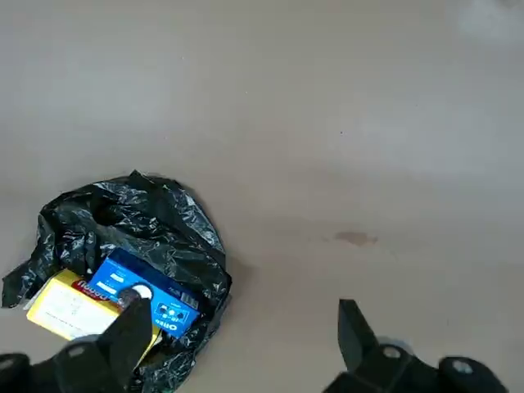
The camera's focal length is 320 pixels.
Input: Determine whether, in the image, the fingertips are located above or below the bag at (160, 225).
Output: below
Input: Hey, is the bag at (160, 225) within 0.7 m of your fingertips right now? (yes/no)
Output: yes
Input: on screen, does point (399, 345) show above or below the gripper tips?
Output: below
